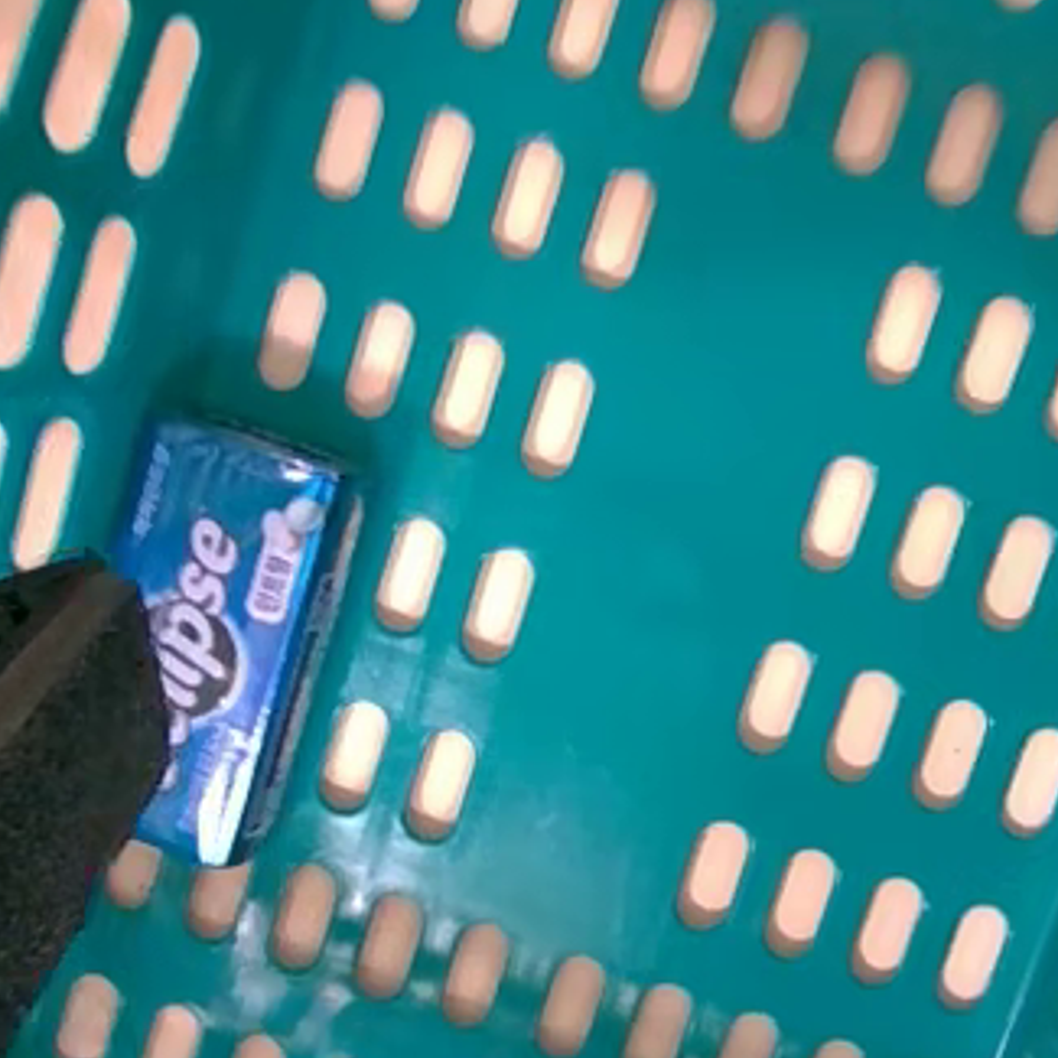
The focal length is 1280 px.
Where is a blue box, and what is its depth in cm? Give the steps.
Pixel: (239, 610)
Edges: (149, 841), (264, 438)
Size in the image = sqrt((264 - 149)^2 + (841 - 438)^2) = 419 px
True size: about 7.7 cm
Distance from the camera = focal length * true size / size in the image = 1280 * 7.7 / 419 = 23.5 cm
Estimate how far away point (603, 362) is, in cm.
23.9
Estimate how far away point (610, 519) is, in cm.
24.2
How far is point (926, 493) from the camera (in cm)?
24.0
